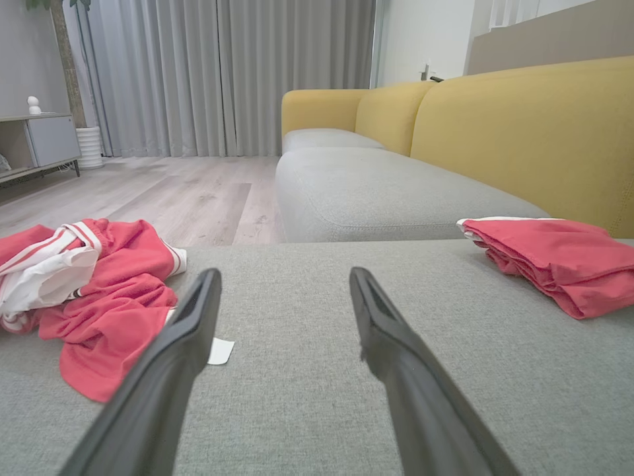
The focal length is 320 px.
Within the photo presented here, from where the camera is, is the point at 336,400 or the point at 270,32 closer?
the point at 336,400

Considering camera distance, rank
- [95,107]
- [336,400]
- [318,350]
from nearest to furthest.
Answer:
[336,400] < [318,350] < [95,107]

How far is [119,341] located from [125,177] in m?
2.782

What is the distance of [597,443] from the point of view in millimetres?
191

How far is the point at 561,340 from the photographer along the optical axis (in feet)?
0.888

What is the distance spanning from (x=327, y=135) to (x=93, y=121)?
2.765 m

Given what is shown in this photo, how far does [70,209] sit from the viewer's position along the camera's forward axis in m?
1.714

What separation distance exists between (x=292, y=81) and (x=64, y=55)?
2099 mm

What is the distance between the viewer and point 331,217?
70.2 centimetres

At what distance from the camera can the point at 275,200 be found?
2.003m

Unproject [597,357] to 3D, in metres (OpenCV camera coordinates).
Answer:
(0.214, 0.092, 0.255)

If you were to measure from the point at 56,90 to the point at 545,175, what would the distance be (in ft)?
11.896

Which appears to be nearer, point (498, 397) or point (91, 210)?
point (498, 397)

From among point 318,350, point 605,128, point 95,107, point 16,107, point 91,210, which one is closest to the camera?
point 318,350

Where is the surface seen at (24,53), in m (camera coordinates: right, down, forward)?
(-2.298, -1.472, 2.281)

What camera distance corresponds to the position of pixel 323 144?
6.234ft

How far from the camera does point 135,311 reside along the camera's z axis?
0.220 m

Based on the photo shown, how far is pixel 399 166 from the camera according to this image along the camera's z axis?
42.47 inches

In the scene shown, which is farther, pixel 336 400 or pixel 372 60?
pixel 372 60

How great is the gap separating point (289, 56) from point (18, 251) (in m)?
3.654

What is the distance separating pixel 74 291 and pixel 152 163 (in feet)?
10.898

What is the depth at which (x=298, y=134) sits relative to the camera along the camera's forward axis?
7.887 ft

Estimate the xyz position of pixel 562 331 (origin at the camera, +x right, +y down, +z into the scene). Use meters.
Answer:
(0.206, 0.079, 0.282)
